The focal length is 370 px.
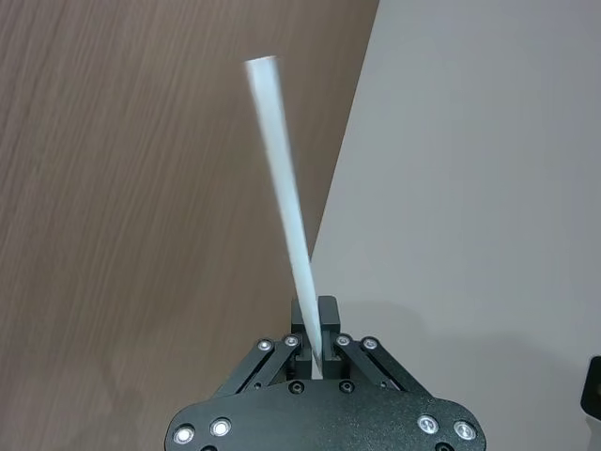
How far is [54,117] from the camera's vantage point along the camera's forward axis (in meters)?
0.229

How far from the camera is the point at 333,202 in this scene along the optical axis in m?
0.732

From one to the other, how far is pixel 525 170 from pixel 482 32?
25.4 cm

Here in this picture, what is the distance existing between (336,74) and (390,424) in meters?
0.615

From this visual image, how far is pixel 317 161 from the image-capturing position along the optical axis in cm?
64.3

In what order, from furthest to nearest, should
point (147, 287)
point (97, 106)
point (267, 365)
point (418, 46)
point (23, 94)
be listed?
point (418, 46)
point (147, 287)
point (97, 106)
point (23, 94)
point (267, 365)

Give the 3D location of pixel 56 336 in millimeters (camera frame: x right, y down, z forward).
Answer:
(-179, 78, 268)

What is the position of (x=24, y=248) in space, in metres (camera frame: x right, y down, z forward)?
(-0.175, 0.012, 0.232)

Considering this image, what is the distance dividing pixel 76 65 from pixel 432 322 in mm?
616

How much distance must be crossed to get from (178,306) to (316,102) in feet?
1.214

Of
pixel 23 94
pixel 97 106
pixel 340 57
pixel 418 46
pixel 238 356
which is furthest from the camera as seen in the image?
pixel 418 46

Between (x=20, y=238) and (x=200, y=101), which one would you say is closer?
(x=20, y=238)

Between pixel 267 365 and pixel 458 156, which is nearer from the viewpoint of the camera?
pixel 267 365

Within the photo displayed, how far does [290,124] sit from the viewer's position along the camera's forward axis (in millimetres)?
519

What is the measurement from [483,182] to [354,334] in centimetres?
35.4

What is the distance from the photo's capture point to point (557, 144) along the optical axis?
0.575m

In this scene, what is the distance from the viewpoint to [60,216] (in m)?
0.248

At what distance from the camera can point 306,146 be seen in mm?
586

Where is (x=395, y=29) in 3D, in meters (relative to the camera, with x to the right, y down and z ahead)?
(0.181, -0.384, 0.704)

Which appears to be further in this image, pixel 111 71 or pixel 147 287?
pixel 147 287

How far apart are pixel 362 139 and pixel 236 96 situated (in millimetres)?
377

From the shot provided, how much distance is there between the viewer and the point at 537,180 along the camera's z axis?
58.5cm

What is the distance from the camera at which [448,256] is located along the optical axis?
0.640 meters
